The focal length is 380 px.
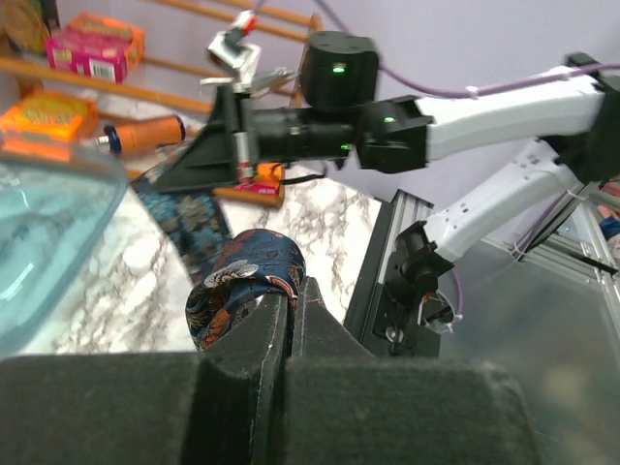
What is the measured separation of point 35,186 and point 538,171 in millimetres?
750

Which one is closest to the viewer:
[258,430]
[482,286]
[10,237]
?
[258,430]

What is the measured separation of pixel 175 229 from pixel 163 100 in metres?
0.324

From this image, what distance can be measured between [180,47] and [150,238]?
0.463 metres

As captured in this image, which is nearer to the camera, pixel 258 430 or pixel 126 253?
pixel 258 430

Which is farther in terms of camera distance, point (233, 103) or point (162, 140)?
point (162, 140)

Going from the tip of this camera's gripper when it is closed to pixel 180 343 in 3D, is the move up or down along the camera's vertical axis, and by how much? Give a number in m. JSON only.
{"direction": "down", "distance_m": 0.124}

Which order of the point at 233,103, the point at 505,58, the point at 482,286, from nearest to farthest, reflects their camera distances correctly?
the point at 233,103 < the point at 505,58 < the point at 482,286

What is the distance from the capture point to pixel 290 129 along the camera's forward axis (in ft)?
1.254

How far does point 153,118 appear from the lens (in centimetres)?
71.0

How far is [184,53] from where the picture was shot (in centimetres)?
82.4

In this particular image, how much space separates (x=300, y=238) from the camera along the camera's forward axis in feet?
2.324

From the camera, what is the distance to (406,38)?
699mm

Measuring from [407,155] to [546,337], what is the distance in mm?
538

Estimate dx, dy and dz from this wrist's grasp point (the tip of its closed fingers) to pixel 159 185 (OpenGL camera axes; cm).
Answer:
(-14.5, 7.0, -22.5)

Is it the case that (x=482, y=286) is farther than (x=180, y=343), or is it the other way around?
(x=482, y=286)

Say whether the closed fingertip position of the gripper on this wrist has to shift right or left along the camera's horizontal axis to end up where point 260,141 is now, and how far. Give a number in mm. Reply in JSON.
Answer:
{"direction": "left", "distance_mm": 46}

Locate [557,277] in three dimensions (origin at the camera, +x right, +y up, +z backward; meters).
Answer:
(0.554, -0.091, -0.849)

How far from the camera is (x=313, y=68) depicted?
1.146 feet

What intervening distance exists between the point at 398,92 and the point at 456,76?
0.111m

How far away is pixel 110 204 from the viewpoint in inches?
24.73

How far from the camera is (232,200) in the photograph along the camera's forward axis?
0.727 m

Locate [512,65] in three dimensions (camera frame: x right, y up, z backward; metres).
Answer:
(0.364, 0.312, -0.683)

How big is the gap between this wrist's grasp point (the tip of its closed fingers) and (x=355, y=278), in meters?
0.539

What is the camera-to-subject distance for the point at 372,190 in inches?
36.01

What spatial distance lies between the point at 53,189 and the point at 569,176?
0.758 meters

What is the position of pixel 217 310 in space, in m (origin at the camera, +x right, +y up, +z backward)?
(-0.035, -0.027, -0.140)
